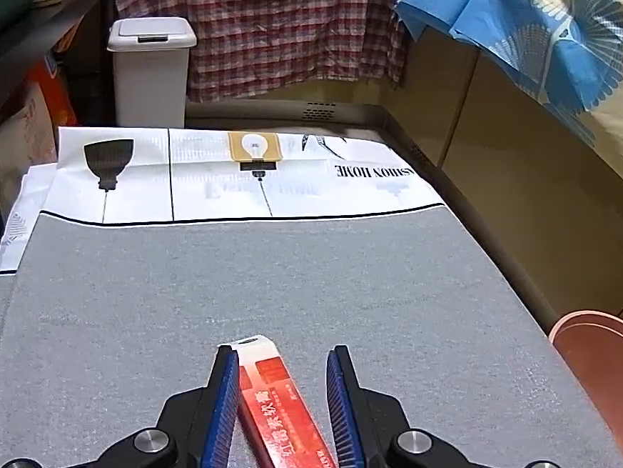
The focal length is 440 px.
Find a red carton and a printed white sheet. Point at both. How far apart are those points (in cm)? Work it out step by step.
Red carton: at (285, 419), depth ≈ 24.4 cm
Printed white sheet: at (242, 176), depth ≈ 47.0 cm
Gap in the image plane ≈ 18.3 cm
Depth gap = 47.0 - 24.4 = 22.6 cm
Distance = √(gap in the image plane² + depth gap²) = √(18.3² + 22.6²) = 29.1 cm
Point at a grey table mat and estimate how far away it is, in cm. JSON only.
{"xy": [213, 284], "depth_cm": 35.3}
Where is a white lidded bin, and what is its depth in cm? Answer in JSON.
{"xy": [150, 69], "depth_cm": 87.3}
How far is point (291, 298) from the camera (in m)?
0.355
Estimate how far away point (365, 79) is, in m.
1.253
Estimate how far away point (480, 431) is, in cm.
27.4
